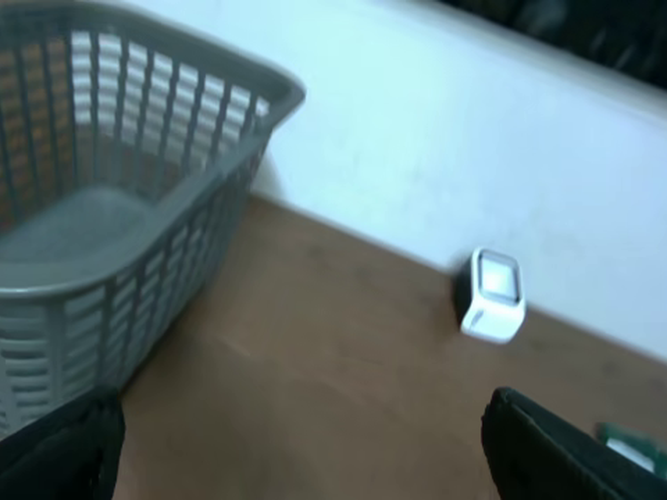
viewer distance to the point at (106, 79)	54 centimeters
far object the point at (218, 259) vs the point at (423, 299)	the point at (423, 299)
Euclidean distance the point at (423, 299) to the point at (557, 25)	43 centimeters
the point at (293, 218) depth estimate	82 centimeters
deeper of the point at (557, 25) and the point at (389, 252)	the point at (389, 252)
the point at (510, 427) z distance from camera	9 centimeters
